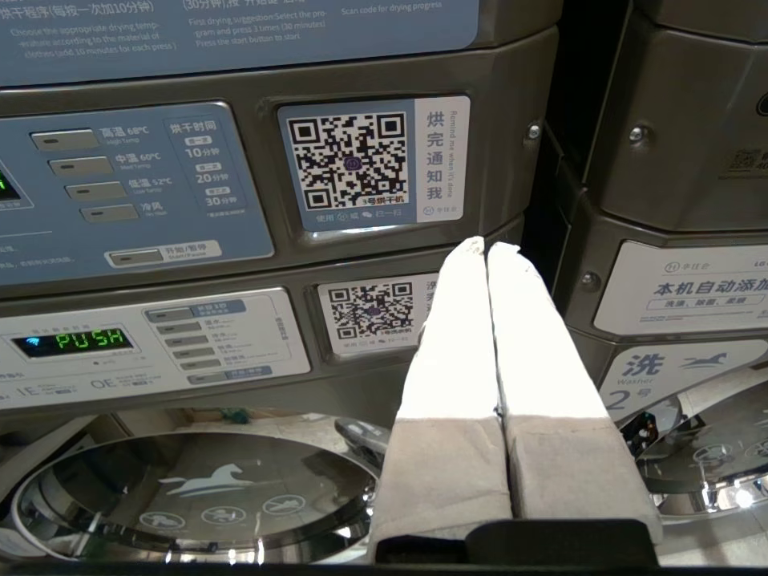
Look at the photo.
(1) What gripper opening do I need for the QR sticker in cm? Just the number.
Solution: 10.0
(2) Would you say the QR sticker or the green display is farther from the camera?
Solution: green display
